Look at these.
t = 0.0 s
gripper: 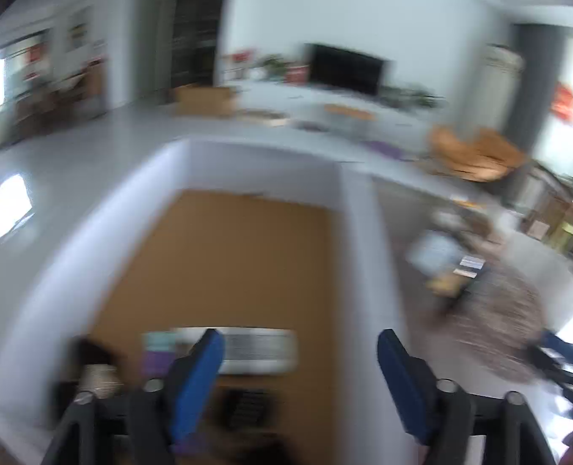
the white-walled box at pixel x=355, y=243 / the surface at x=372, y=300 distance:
3.4 inches
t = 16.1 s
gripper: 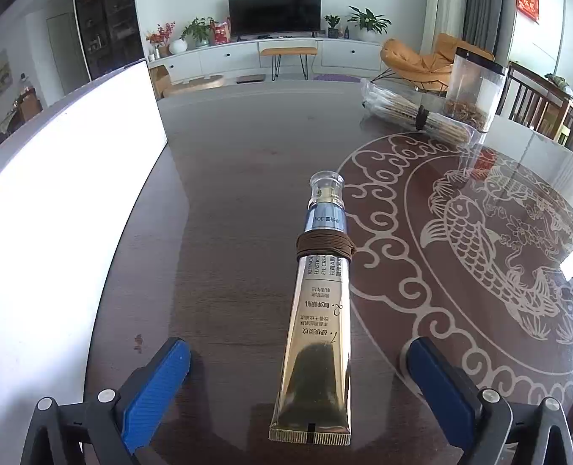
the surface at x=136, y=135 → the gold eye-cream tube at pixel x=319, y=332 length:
8.4 inches
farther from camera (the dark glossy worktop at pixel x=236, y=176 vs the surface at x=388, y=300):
The dark glossy worktop at pixel x=236, y=176
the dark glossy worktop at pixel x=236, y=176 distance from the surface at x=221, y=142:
2.7 inches
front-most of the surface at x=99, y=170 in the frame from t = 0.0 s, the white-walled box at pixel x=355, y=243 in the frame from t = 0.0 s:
The white-walled box at pixel x=355, y=243 in the frame from t = 0.0 s
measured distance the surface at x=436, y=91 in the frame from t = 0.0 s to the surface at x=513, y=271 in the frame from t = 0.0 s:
111.1 inches
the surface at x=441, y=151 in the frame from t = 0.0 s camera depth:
72.2 inches
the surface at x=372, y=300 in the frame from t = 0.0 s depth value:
7.9 inches
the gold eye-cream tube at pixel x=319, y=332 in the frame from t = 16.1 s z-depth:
3.9 inches
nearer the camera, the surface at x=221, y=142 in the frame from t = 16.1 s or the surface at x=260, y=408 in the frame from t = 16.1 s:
The surface at x=260, y=408 in the frame from t = 16.1 s
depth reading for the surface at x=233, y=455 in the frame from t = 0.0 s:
6.3 inches
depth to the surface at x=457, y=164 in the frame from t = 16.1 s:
8.6 inches
